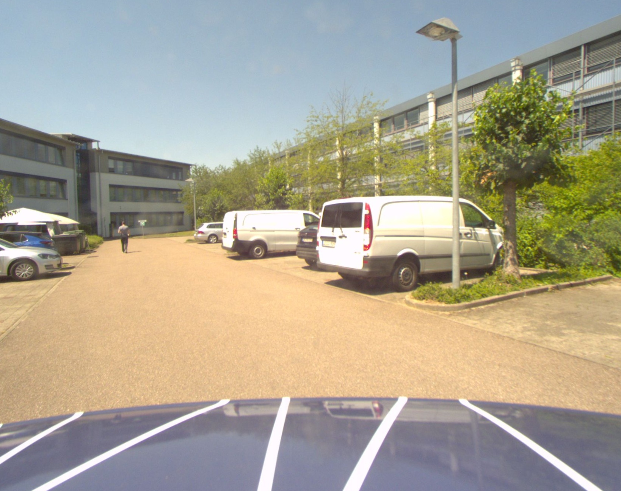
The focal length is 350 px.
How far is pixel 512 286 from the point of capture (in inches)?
263

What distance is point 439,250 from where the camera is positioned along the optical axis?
23.7 feet

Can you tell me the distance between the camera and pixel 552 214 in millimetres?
10370

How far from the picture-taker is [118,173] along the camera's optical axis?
126 feet

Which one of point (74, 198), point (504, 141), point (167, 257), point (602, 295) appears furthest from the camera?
point (74, 198)

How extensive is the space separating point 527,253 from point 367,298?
15.9 feet

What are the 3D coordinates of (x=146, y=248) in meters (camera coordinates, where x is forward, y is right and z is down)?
(21.68, -10.74, 0.18)

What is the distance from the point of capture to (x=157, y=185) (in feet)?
145

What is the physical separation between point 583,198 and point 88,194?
4159 cm

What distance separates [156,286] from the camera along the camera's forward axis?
885cm

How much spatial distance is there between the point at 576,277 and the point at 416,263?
393cm

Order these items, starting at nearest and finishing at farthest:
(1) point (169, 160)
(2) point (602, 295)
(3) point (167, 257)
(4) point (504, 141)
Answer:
(4) point (504, 141) < (2) point (602, 295) < (3) point (167, 257) < (1) point (169, 160)

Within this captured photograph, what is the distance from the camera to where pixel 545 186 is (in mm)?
6644

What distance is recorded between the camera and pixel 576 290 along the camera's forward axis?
6.98 metres

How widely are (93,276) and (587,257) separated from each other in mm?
13812

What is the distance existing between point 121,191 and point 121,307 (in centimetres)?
3809

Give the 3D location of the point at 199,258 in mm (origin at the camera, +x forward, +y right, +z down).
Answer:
(15043, -4995, 551)

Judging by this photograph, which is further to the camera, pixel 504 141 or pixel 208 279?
pixel 208 279

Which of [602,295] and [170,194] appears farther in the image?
[170,194]

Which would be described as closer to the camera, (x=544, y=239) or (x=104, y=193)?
(x=544, y=239)

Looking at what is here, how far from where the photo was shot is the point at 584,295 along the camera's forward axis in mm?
6861

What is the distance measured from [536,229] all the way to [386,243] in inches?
200

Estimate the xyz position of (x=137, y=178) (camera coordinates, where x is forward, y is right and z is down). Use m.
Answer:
(40.89, -21.64, -8.38)
